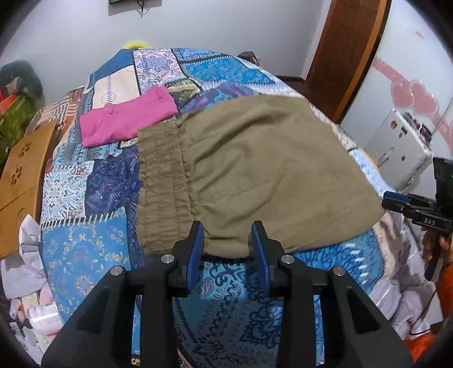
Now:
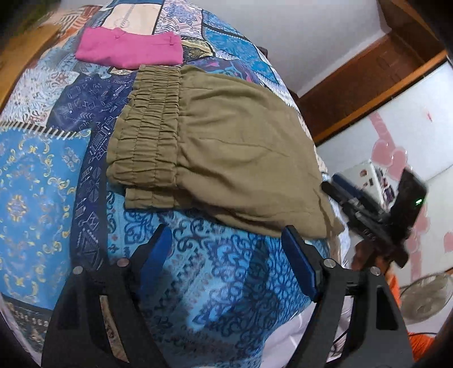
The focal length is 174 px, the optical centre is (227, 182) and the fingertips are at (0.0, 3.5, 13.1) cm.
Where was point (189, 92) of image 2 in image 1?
[191, 152]
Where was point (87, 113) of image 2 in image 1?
[115, 192]
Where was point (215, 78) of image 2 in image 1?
[210, 122]
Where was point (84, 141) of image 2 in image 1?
[122, 218]
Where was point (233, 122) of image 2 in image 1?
[239, 165]
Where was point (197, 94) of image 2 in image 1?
[199, 153]
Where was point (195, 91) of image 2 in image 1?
[195, 148]
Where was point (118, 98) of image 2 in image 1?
[135, 173]
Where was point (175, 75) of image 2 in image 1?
[173, 133]
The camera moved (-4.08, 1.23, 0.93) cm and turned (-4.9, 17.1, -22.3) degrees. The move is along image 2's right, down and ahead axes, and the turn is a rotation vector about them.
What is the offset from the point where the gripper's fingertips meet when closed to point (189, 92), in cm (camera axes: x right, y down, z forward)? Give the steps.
Same point in image 1: (191, 152)
Lens distortion: large, but it mostly cancels out here
Corrected for the turn = (191, 152) rotated by (4.9, -17.1, 22.3) degrees = (151, 109)
Disparity in x = 151 - 189 = -38 px
Pixels from centre = 151 - 227 = -76 px
Depth = (focal length × move right - pixels from centre × move ahead) / disparity = (174 × (-4.08) - (-76) × 0.93) / (-38) = (-709.92 - (-70.68)) / (-38) = -639.24 / (-38) = 16.8 cm
Right of the camera ≈ -4.1 cm
Down from the camera ≈ -9.8 cm
Offset = (right, down, depth) - fingertips = (-4.1, -9.8, 16.8) - (0.0, 3.5, 13.1) = (-4.1, -13.3, 3.7) cm
Would closing now pinch that exact spot? no
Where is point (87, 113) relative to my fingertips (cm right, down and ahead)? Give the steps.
Same point in image 1: (115, 192)
Lens distortion: too large to triangulate
Depth by eye ≈ 16.5 cm
Right of the camera ≈ -19.1 cm
Down from the camera ≈ -9.5 cm
Offset = (right, down, depth) - fingertips = (-19.1, -9.5, 16.5) - (0.0, 3.5, 13.1) = (-19.1, -13.0, 3.4) cm
Would closing now pinch that exact spot? no
